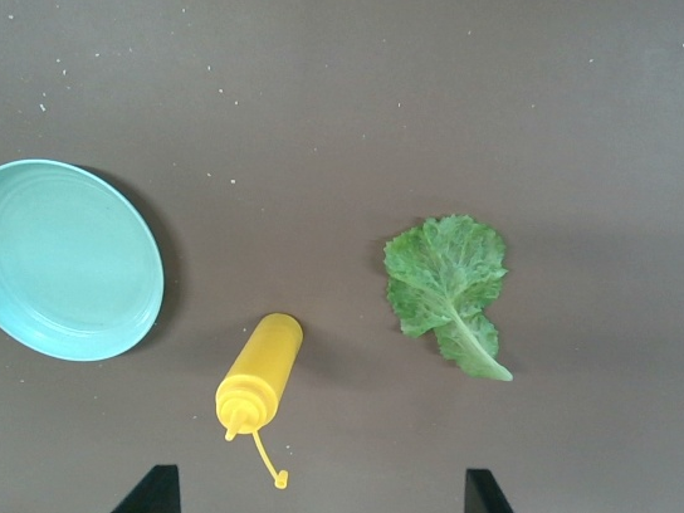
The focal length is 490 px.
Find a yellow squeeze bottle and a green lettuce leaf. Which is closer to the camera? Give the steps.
Yellow squeeze bottle: at (250, 389), depth ≈ 35.9 cm
Green lettuce leaf: at (446, 272), depth ≈ 44.7 cm
Compare the depths: 35.9 < 44.7
Closer: yellow squeeze bottle
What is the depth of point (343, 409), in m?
0.527
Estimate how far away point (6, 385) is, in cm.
54.1
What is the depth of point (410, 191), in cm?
44.3
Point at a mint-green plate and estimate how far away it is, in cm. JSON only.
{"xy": [60, 263], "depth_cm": 48.0}
